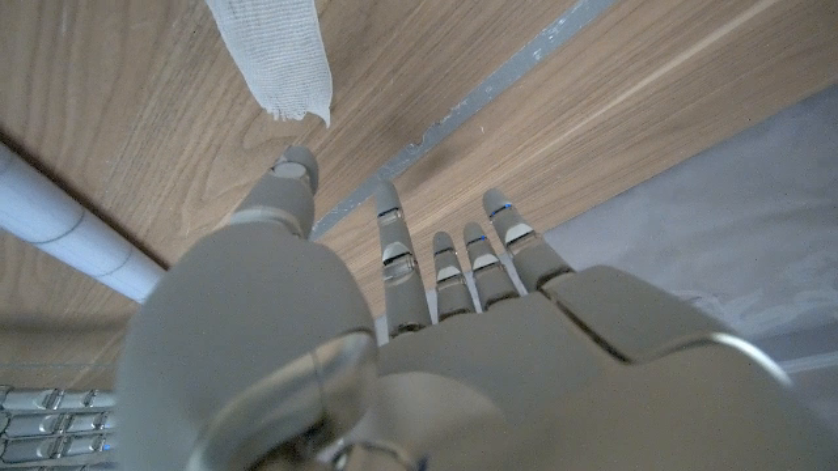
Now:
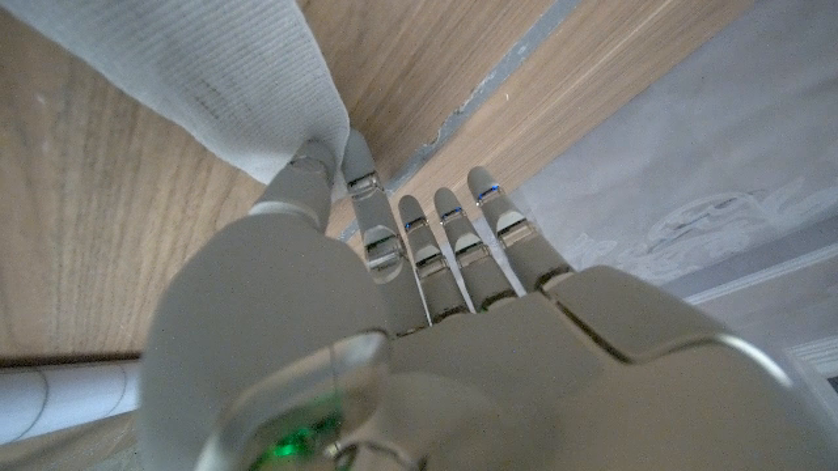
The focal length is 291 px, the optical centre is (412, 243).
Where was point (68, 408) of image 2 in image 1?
[83, 245]
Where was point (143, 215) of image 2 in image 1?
[201, 101]
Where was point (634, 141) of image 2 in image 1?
[616, 230]
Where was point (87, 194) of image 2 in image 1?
[178, 65]
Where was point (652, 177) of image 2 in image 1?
[629, 263]
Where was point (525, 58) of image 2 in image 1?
[495, 99]
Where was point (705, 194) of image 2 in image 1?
[674, 287]
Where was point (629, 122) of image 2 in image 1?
[614, 213]
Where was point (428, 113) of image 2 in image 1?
[415, 114]
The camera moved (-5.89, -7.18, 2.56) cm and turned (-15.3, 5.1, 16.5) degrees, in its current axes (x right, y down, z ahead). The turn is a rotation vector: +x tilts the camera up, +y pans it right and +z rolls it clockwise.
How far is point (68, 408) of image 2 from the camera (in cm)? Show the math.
In image 1: (83, 245)
Lens distortion: small, but non-square pixels can throw off triangulation
Estimated depth ≈ 17.6 cm
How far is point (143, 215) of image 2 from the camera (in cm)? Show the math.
In image 1: (201, 101)
Lens distortion: small, but non-square pixels can throw off triangulation
Estimated depth ≈ 12.2 cm
